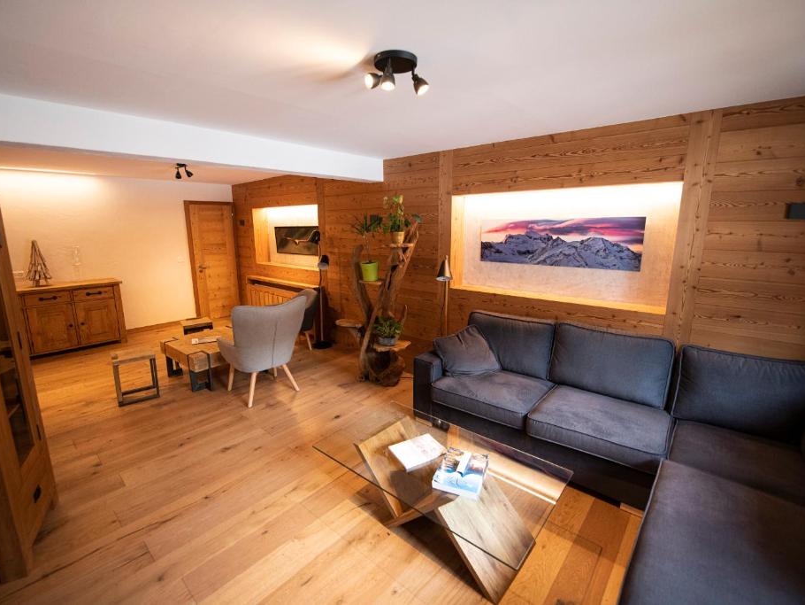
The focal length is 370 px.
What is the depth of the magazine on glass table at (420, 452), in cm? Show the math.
Edges: (396, 459), (441, 444)
Actual span: about 26.6 cm
Span in pixels = sqrt((441 - 396)^2 + (459 - 444)^2) = 47 px
Depth = focal length * actual span / span in pixels = 370 * 26.6 / 47 = 209.4 cm
